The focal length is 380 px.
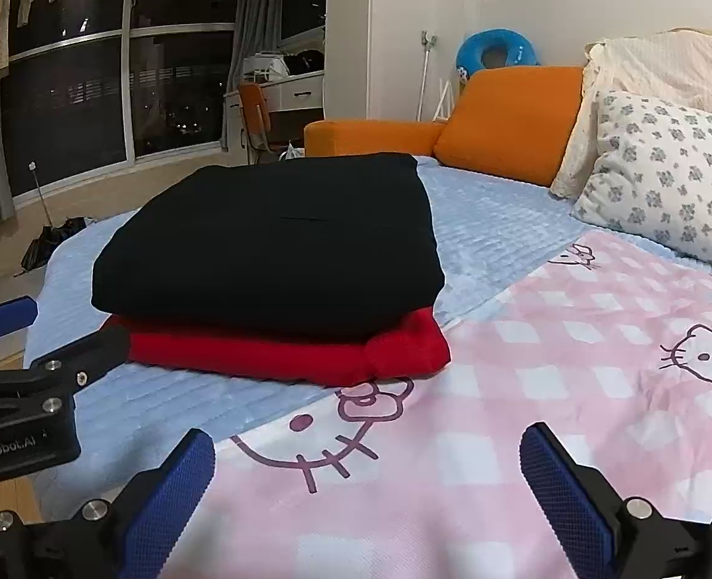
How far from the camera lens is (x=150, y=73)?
1847mm

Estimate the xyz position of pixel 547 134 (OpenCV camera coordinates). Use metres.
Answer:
(0.501, -0.422, 0.843)

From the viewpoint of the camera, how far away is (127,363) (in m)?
0.262

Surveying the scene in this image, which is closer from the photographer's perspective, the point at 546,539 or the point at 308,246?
the point at 546,539

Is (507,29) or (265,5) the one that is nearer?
(507,29)

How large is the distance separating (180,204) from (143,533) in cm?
27.1

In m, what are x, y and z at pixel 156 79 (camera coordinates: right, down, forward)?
(-1.283, -1.369, 1.896)

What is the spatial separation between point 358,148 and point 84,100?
75.25 inches

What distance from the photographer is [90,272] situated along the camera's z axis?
42.4cm

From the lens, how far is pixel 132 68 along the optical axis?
1.744 meters

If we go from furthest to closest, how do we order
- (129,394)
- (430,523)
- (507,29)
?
1. (507,29)
2. (129,394)
3. (430,523)

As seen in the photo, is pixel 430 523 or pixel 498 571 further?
pixel 430 523

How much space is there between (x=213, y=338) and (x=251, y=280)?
0.182 ft

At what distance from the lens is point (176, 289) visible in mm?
225

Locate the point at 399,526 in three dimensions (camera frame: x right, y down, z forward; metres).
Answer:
(0.020, 0.110, 0.149)

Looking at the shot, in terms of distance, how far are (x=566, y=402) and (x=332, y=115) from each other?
1421mm

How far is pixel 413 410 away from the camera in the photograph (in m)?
0.221

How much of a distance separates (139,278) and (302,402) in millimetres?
139

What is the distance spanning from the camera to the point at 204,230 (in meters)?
0.242

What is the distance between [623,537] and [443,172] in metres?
0.999

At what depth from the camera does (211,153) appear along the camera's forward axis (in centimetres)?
226.4

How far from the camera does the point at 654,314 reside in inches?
12.81

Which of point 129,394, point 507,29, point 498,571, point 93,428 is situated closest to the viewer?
point 498,571
